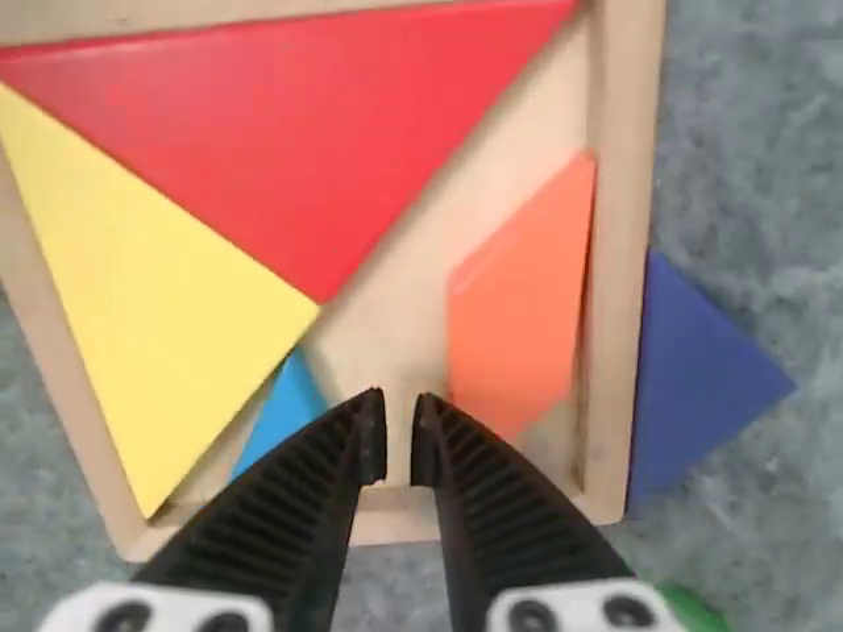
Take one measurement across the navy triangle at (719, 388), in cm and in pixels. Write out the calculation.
Actual size ≈ 3.4 cm
Edge pixels: (638, 382), (783, 394)
Size in pixels = √((783 - 638)² + (394 - 382)²) = 145 px
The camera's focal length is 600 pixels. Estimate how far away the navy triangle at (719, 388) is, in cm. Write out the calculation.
Depth = focal length × actual size / size in pixels = 600 × 3.4 / 145 = 14.1 cm
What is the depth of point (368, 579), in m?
0.168
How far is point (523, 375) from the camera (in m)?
0.137
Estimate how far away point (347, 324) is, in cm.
13.3
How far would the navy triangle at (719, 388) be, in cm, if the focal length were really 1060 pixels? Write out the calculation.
Depth = focal length × actual size / size in pixels = 1060 × 3.4 / 145 = 24.9 cm
